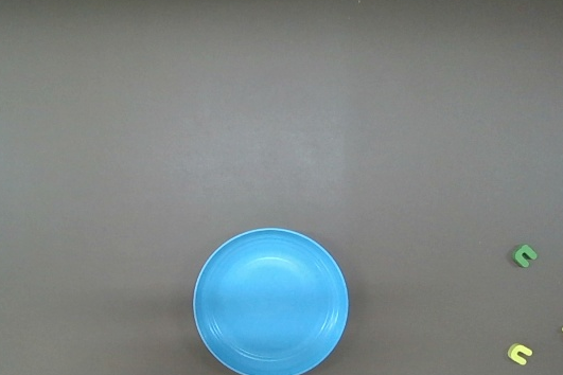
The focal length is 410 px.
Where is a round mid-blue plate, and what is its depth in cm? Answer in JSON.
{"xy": [271, 293], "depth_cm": 53.9}
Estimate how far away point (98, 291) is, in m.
0.555
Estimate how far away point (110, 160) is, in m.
0.539
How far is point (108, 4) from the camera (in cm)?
52.4
